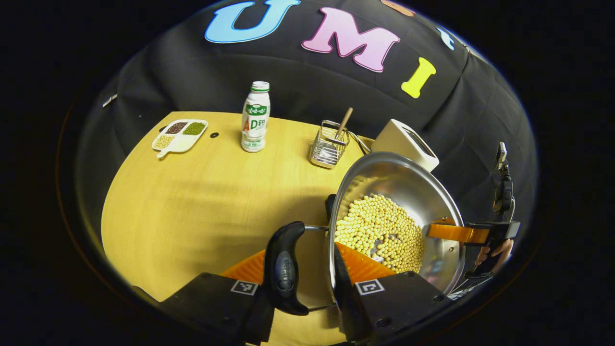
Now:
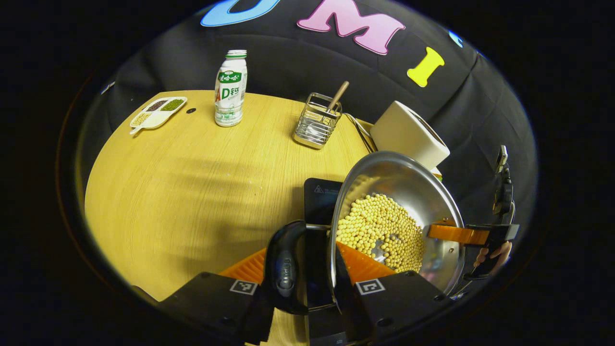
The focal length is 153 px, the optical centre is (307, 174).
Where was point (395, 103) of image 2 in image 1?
[391, 121]
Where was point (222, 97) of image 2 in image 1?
[250, 127]
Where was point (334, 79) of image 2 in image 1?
[337, 99]
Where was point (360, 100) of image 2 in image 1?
[361, 118]
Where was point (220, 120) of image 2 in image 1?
[248, 147]
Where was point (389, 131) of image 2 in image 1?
[387, 146]
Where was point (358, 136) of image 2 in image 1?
[360, 151]
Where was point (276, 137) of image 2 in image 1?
[296, 160]
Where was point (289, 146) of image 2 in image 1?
[308, 168]
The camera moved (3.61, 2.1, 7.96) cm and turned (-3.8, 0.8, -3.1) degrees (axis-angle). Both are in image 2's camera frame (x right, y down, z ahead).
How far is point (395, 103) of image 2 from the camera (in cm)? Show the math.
Match in image 1: (391, 121)
Lens distortion: too large to triangulate
Estimated depth ≈ 34.8 cm
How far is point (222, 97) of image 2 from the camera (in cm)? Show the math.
Match in image 1: (250, 127)
Lens distortion: too large to triangulate
Estimated depth ≈ 22.7 cm
